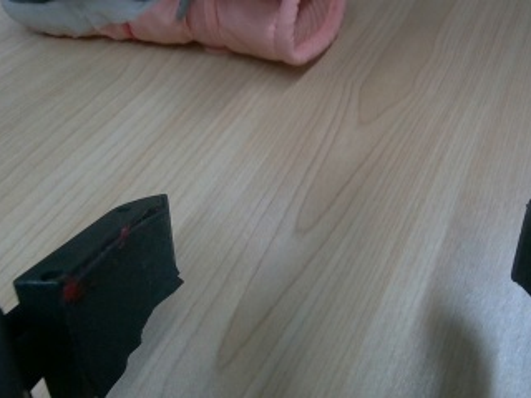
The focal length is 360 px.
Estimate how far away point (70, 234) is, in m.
0.14
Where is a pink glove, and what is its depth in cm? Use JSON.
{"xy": [272, 29], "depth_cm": 15.8}
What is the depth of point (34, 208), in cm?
14.4
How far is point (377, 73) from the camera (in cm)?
17.6
